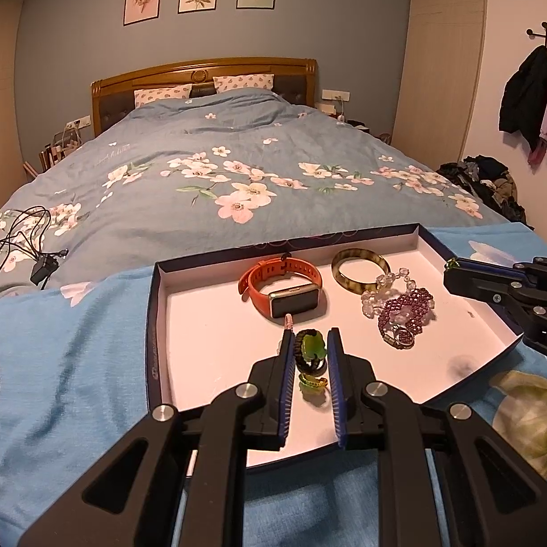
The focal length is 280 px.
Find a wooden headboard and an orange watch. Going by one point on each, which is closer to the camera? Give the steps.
Wooden headboard: pixel (295, 74), depth ≈ 174.9 cm
Orange watch: pixel (302, 298), depth ≈ 22.4 cm
Compare the depths: 22.4 < 174.9
Closer: orange watch
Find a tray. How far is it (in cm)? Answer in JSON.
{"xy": [206, 338], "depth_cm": 20.3}
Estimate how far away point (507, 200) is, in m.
1.286
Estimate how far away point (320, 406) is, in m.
0.170
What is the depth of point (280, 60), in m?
1.677
